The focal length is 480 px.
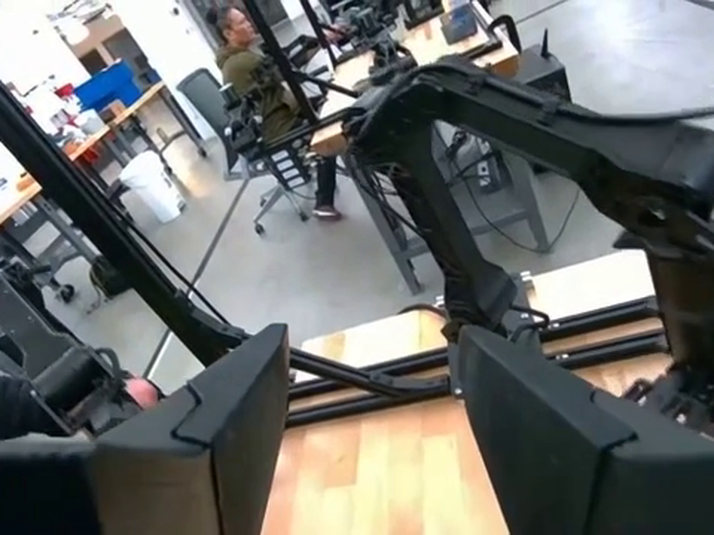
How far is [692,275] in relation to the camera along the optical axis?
34.8cm

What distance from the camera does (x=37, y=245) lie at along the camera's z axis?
144.33 inches

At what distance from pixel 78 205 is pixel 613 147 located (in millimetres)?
539

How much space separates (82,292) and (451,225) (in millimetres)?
4306

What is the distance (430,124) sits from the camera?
0.432 meters

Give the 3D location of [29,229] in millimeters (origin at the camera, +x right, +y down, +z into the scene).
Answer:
(-2523, -291, 3576)

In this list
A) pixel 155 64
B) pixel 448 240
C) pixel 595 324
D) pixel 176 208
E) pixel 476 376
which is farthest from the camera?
pixel 155 64

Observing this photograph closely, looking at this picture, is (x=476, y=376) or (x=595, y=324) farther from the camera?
(x=595, y=324)

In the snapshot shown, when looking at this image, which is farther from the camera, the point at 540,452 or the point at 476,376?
the point at 476,376

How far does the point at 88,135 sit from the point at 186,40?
1891 mm

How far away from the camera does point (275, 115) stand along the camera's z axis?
80.81 inches

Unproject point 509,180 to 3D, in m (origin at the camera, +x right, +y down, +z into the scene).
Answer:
(0.684, -0.392, 2.205)

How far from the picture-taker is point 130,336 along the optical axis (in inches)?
124.42

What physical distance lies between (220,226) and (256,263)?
88.4cm

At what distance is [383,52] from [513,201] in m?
0.894

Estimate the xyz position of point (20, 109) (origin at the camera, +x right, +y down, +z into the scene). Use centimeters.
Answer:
(-35.6, -16.8, 49.0)

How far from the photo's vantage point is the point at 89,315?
12.175 ft

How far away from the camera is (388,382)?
2.271 ft

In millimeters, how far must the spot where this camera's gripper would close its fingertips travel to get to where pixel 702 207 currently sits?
299

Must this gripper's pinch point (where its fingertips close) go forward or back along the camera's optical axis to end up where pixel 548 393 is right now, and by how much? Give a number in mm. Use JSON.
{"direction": "back", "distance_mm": 35}

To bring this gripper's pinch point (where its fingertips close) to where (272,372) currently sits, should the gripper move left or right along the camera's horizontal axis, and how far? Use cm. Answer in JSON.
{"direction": "left", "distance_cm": 2.0}

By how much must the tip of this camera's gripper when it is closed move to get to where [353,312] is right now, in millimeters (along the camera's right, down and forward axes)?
(-26, 207, 2300)

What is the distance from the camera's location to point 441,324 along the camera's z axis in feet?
2.593

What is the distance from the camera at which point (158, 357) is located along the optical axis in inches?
110.20

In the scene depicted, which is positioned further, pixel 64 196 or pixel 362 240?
pixel 362 240

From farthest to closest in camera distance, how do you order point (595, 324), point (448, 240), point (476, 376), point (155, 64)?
point (155, 64)
point (595, 324)
point (448, 240)
point (476, 376)

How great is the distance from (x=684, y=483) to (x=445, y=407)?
65.3cm
